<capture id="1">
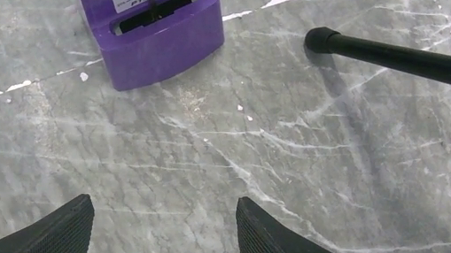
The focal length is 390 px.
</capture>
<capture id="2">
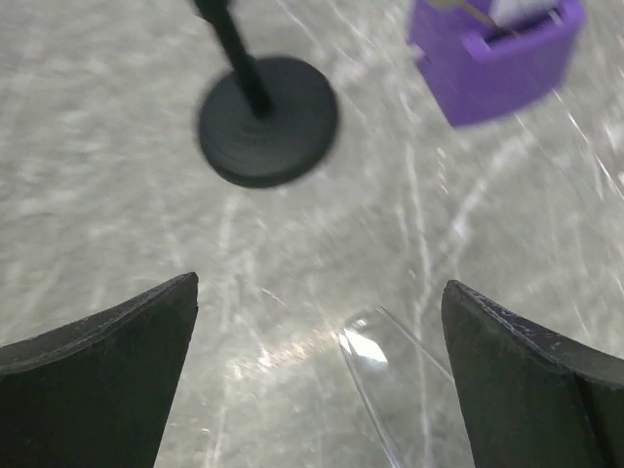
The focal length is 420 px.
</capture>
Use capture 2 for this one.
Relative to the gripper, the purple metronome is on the right.
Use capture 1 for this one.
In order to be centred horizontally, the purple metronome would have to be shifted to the right.
